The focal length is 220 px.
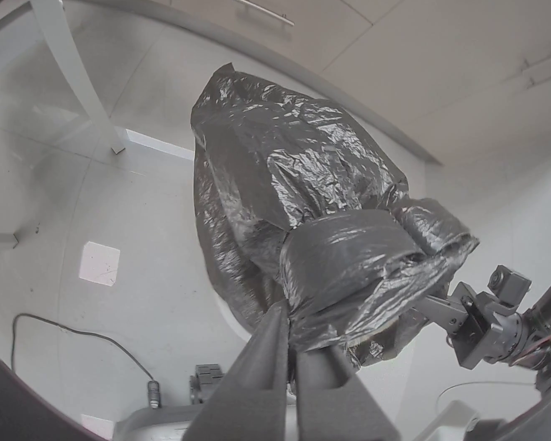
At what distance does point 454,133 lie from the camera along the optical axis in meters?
0.605

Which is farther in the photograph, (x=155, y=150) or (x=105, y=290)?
(x=155, y=150)

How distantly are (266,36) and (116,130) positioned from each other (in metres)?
0.438

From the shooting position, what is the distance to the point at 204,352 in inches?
18.44

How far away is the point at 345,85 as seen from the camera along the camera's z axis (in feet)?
1.815

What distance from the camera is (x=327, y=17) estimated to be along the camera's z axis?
1.141 feet

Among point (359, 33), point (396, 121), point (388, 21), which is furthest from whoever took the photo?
point (396, 121)

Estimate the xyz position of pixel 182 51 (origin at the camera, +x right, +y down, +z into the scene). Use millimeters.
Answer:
(-275, -470, 477)

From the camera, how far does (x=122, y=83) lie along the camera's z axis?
1.351 feet

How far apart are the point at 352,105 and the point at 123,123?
735 millimetres

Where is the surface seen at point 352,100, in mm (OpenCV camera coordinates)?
(275, -425, 666)

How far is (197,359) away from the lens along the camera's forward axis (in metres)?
0.460

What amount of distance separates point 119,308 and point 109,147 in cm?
35.7

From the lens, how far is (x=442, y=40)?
0.307 m

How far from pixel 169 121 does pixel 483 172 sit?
1166 mm

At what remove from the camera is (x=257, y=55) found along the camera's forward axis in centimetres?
55.5

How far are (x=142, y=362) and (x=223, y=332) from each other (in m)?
0.206

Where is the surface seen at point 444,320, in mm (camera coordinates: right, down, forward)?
(151, 96, 156)

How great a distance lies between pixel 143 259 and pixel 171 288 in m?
0.087

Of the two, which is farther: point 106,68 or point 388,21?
point 106,68

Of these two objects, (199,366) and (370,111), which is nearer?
(199,366)

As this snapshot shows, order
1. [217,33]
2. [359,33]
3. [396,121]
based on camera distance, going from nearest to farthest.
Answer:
[359,33] → [217,33] → [396,121]

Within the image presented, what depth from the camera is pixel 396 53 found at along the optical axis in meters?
0.393
